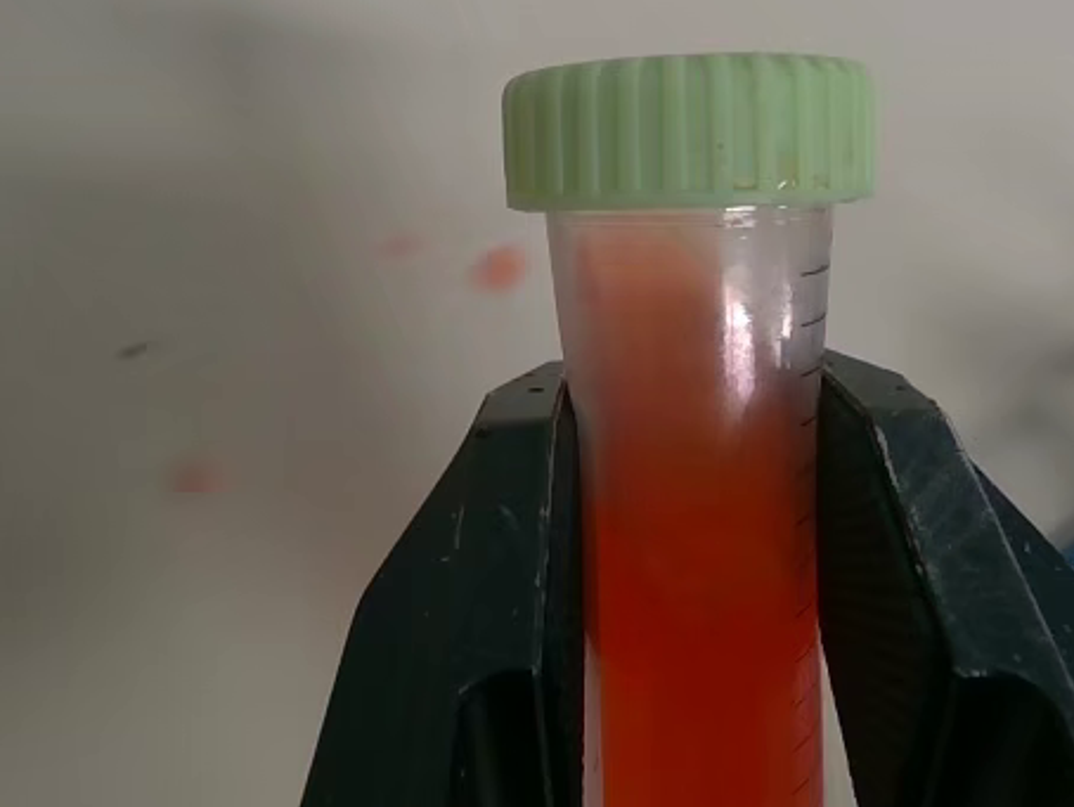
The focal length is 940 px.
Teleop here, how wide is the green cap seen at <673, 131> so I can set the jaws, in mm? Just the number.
12
